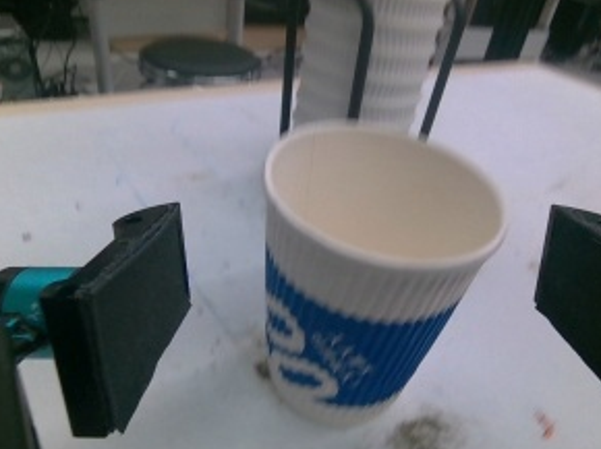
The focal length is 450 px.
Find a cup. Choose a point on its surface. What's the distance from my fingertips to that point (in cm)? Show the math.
Where the fingertips would meet: pixel (359, 252), depth ≈ 11.4 cm
Cup: pixel (386, 207), depth ≈ 17.6 cm
Ahead = object depth - fingertip depth = 17.6 - 11.4 = 6.2 cm
Right of the fingertips ≈ 1.6 cm
Down from the fingertips ≈ -1.3 cm
Straight-line distance = √(ahead² + right² + down²) = √(6.2² + 1.6² + (-1.3)²) = 6.5 cm
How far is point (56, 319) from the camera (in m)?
0.062
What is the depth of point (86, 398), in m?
0.066
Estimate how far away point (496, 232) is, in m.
0.130
